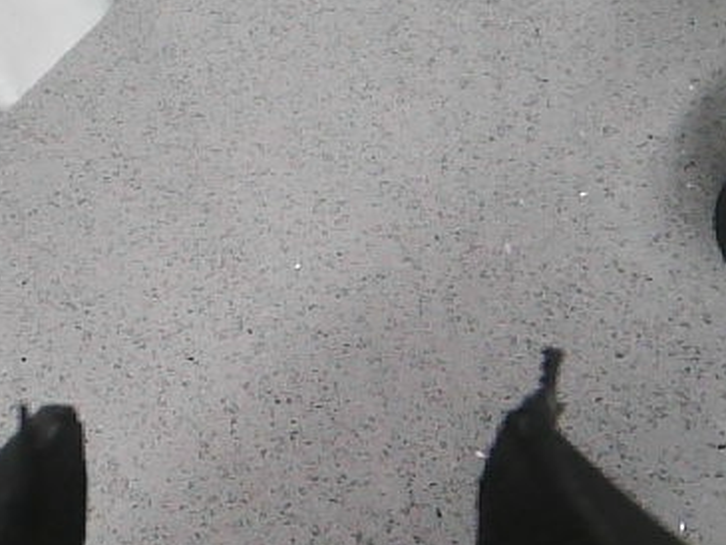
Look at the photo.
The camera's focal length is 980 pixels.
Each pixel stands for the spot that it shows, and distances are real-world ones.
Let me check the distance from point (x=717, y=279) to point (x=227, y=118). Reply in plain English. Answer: Roughly 24.3cm.
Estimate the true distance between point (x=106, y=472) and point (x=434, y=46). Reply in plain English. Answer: Best guess: 26.1cm.
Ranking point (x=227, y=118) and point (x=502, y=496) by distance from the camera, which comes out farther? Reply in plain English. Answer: The more distant is point (x=227, y=118).
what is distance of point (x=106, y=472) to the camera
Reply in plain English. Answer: It's roughly 42.7cm from the lens.
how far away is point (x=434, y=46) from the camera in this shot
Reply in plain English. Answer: Approximately 50.0cm.
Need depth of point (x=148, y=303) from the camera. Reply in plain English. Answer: Around 46.0cm.
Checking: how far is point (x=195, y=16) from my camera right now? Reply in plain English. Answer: Close to 53.1cm.
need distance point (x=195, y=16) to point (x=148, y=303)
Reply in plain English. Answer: My estimate is 17.2cm.
